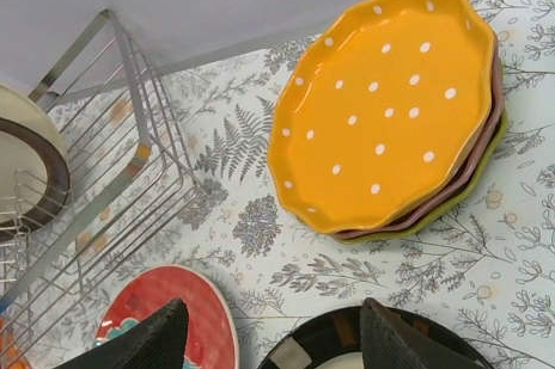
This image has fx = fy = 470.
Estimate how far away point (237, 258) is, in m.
0.463
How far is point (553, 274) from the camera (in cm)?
29.8
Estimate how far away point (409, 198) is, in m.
0.304
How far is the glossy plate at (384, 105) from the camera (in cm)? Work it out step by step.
Physical size ≈ 18.9 cm
Opposite edges: (284, 208), (477, 15)
Apparent size = sqrt((477 - 284)^2 + (208 - 15)^2) = 273 px
Depth = focal length * physical size / apparent size = 470 * 18.9 / 273 = 32.5 cm
